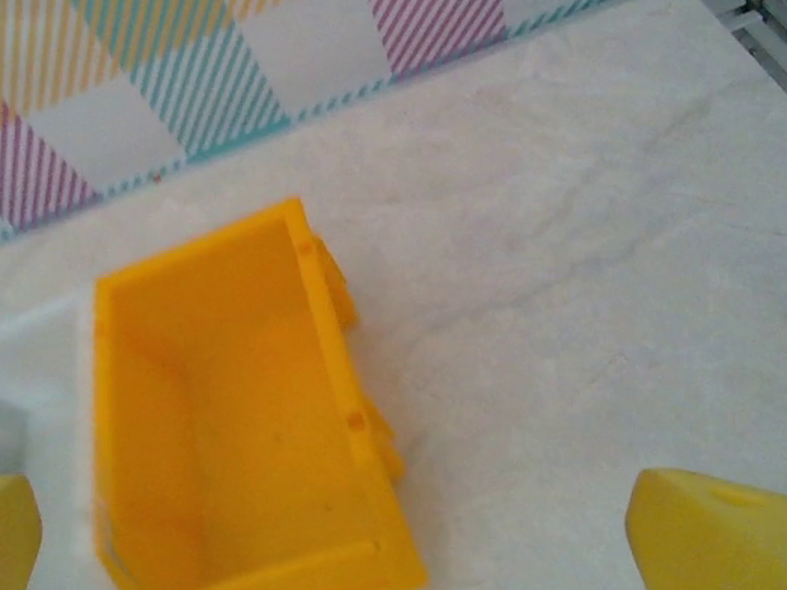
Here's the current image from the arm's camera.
sideways alignment to the orange bin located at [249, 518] - left: 3.9 centimeters
gripper-frame vertical shift to the orange bin - down: 17.0 centimeters
fingertip advance needed to reach the orange bin - 14.9 centimeters
